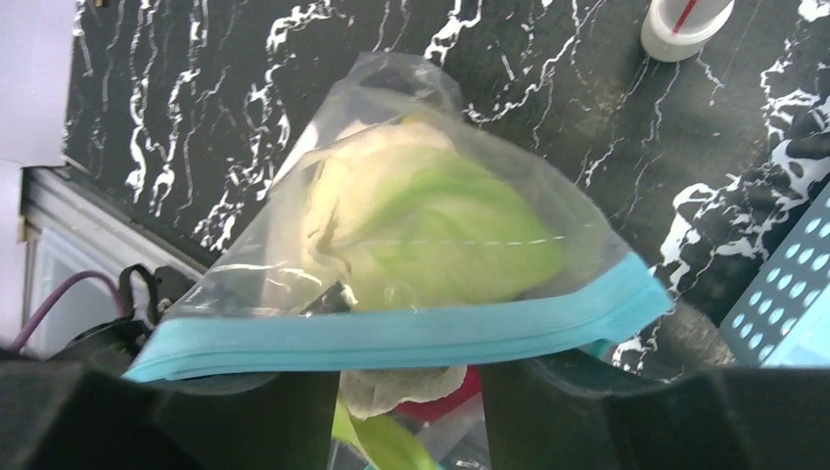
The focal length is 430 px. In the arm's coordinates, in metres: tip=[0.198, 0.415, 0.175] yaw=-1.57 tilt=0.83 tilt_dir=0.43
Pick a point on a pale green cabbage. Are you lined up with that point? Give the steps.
Pale green cabbage: at (432, 230)
Spot straight below the gripper: (506, 237)
Offset right in the picture ≈ 0.021 m (measured in the arm's xy plane; from this camera angle, the point appears left of the landing spot)
Offset up in the picture ≈ 0.026 m
Picture right, in the arm's axes = (cos(yaw), sin(yaw)) = (cos(-1.57), sin(-1.57)) = (0.001, -1.000)
Picture up, in the arm's axes = (-sin(yaw), cos(yaw)) = (1.000, 0.001)
Move = offset right × picture right + offset up × picture up = 0.021 × (0.001, -1.000) + 0.026 × (1.000, 0.001) = (0.026, -0.021) m
Goal = tip + move = (0.198, 0.415) + (0.026, -0.021) = (0.224, 0.394) m
Length of the move = √(0.026² + (-0.021)²) = 0.033 m
Lined up (within 0.02 m)? 0.033 ≥ 0.02, so no
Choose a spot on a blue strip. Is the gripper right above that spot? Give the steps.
Blue strip: at (391, 334)
Spot straight below the gripper: (506, 237)
Offset right in the picture ≈ 0.022 m (measured in the arm's xy plane; from this camera angle, the point appears left of the landing spot)
Offset up in the picture ≈ 0.008 m (measured in the arm's xy plane; from this camera angle, the point appears below the landing spot)
Picture right, in the arm's axes = (cos(yaw), sin(yaw)) = (cos(-1.57), sin(-1.57)) = (0.001, -1.000)
Picture up, in the arm's axes = (-sin(yaw), cos(yaw)) = (1.000, 0.001)
Move = offset right × picture right + offset up × picture up = 0.022 × (0.001, -1.000) + 0.008 × (1.000, 0.001) = (0.008, -0.022) m
Goal = tip + move = (0.198, 0.415) + (0.008, -0.022) = (0.206, 0.393) m
Length of the move = √(0.008² + (-0.022)²) = 0.023 m
Lined up (within 0.02 m)? 0.023 ≥ 0.02, so no
